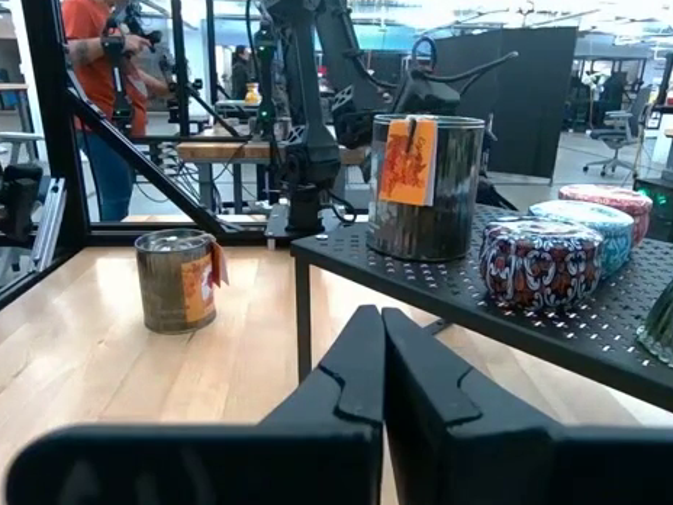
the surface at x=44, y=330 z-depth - 19.6 inches
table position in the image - x=95, y=338
